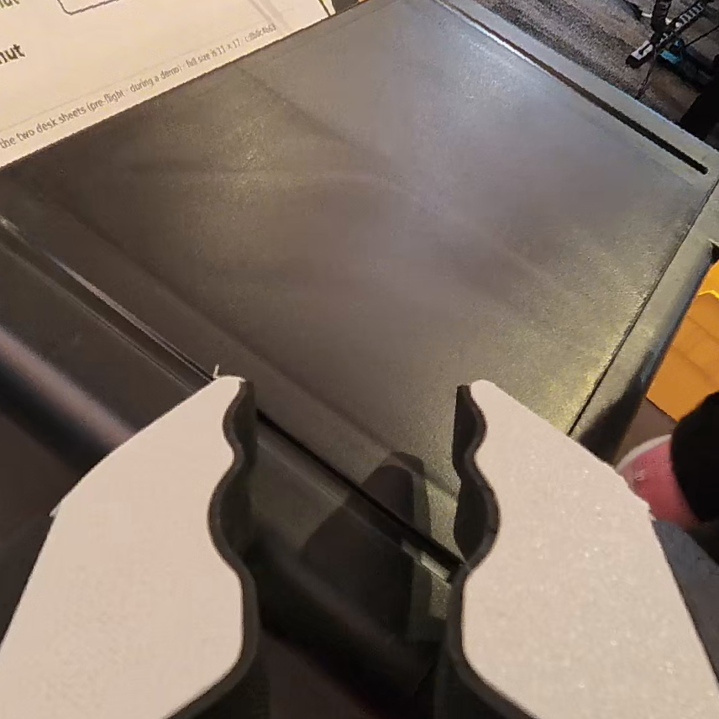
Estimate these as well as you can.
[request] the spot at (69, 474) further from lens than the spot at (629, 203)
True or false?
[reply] false
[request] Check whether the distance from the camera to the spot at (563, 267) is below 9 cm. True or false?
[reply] false
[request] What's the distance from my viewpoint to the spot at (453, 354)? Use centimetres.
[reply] 16.9 cm
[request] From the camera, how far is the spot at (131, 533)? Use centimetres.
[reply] 8.6 cm
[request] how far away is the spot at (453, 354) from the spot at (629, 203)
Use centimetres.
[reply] 10.7 cm
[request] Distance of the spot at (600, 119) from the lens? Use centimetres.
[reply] 26.6 cm
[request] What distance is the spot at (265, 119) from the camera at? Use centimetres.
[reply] 20.7 cm
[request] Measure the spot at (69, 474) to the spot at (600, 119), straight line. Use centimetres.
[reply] 22.6 cm
